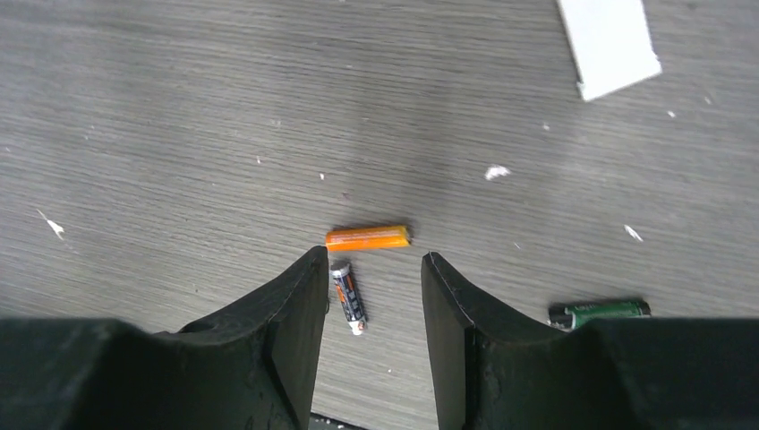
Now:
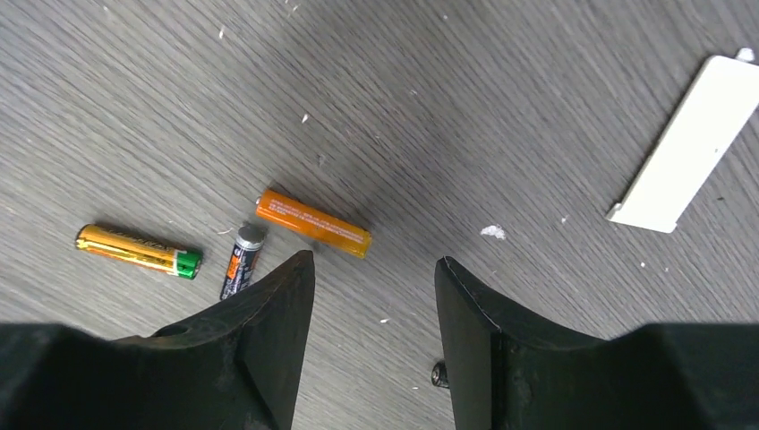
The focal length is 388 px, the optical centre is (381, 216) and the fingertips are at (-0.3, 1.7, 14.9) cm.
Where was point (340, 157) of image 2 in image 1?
[356, 187]
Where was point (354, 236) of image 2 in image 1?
[392, 232]
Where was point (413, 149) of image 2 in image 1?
[393, 152]
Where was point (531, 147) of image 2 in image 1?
[467, 95]
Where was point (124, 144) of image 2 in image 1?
[254, 248]
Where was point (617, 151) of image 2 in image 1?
[538, 49]
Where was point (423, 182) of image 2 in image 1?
[415, 169]
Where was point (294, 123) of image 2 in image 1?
[319, 182]
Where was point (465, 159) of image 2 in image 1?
[429, 135]
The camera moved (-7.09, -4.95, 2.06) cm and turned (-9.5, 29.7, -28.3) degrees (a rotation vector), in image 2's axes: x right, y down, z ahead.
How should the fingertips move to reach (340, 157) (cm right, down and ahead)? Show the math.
In image 1: (356, 187)
Lens distortion: small
Without the rotation = (356, 187) rotated by (9.5, -29.7, 28.3) degrees = (171, 44)
Disparity in x = 171 - 340 = -169 px
Pixels from centre = 171 - 381 = -210 px
Depth = (focal length * move right - pixels from centre * move ahead) / disparity = (388 * (-7.09) - (-210) * 2.06) / (-169) = (-2750.92 - (-432.6)) / (-169) = -2318.32 / (-169) = 13.7 cm
Right of the camera = (x - centre x) * depth / focal length = (340 - 381) * 13.7 / 388 = -1.4 cm
Down from the camera = (y - centre y) * depth / focal length = (157 - 216) * 13.7 / 388 = -2.1 cm
From the fingertips = (right, down, depth) - fingertips = (-1.4, -2.1, 13.7) - (-0.3, 1.7, 14.9) = (-1.1, -3.8, -1.2) cm
Between the fingers? no
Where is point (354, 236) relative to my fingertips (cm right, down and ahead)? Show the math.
In image 1: (392, 232)
Lens distortion: small
Without the rotation = (392, 232) rotated by (9.5, -29.7, 28.3) degrees = (189, 116)
Disparity in x = 189 - 354 = -165 px
Pixels from centre = 189 - 381 = -192 px
Depth = (focal length * move right - pixels from centre * move ahead) / disparity = (388 * (-7.09) - (-192) * 2.06) / (-165) = (-2750.92 - (-395.52)) / (-165) = -2355.4 / (-165) = 14.3 cm
Right of the camera = (x - centre x) * depth / focal length = (354 - 381) * 14.3 / 388 = -1.0 cm
Down from the camera = (y - centre y) * depth / focal length = (236 - 216) * 14.3 / 388 = 0.7 cm
From the fingertips = (right, down, depth) - fingertips = (-1.0, 0.7, 14.3) - (-0.3, 1.7, 14.9) = (-0.7, -1.0, -0.6) cm
Between the fingers? maybe
